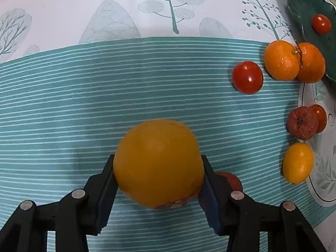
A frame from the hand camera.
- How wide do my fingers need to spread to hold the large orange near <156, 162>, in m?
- ~0.048 metres.
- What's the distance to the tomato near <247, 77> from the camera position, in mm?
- ~128 millimetres.
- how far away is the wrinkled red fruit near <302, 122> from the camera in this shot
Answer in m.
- ~0.124 metres.
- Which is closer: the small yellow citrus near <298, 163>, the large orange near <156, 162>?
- The large orange.
